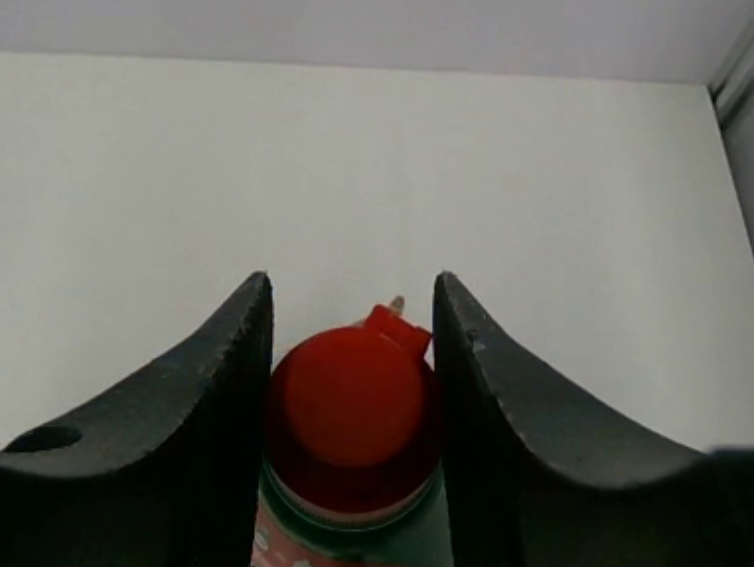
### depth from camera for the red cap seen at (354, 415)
115 millimeters

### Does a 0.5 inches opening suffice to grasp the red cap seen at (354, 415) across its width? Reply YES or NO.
NO

